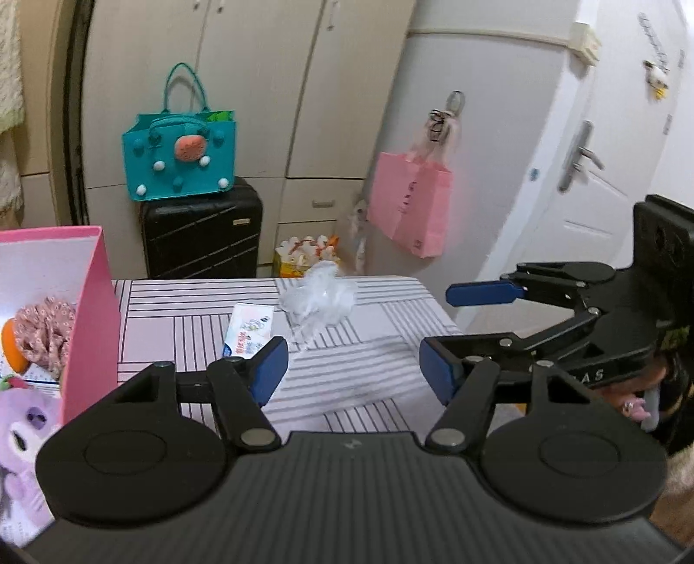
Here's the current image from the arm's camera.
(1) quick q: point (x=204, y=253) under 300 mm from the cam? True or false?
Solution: False
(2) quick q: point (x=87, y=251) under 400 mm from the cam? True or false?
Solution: True
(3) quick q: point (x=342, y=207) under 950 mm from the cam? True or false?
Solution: False
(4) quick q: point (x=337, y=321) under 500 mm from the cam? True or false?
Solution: True
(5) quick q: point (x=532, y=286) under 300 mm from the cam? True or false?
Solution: True
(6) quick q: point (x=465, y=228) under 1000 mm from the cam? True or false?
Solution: True
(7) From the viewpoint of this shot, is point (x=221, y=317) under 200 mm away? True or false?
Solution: False
